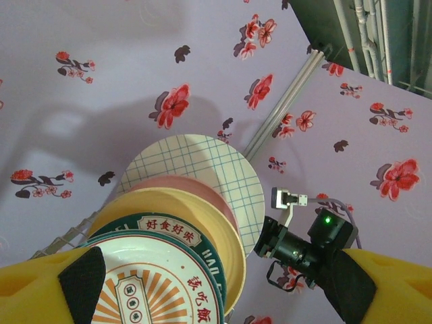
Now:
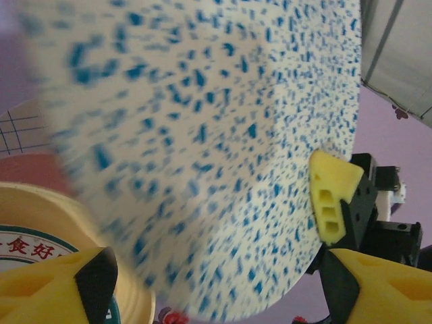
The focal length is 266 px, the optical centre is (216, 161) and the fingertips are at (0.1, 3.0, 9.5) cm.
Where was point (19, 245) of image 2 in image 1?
[165, 225]
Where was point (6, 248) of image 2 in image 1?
[159, 227]
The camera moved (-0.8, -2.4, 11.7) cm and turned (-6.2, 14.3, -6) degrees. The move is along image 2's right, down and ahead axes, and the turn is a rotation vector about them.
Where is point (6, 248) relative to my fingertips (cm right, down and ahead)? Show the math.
Same point in image 1: (159, 227)
Lens distortion: small
Without the rotation = (159, 227) rotated by (6.2, -14.3, 6) degrees = (80, 191)
Parallax in x = 80 - 6 = 74 px
Pixels from centre = 80 - 216 = -136 px
Depth = (focal length * move right - pixels from centre * move ahead) / parallax = (266 * (-0.8) - (-136) * 11.7) / 74 = (-212.8 - (-1591.2)) / 74 = 1378.4 / 74 = 18.6 cm
Right of the camera = (x - centre x) * depth / focal length = (6 - 216) * 18.6 / 266 = -14.7 cm
Down from the camera = (y - centre y) * depth / focal length = (248 - 161) * 18.6 / 266 = 6.1 cm
Offset = (right, down, depth) - fingertips = (-14.7, 6.1, 18.6) - (0.1, 3.0, 9.5) = (-14.8, 3.1, 9.1) cm
Between the fingers? no
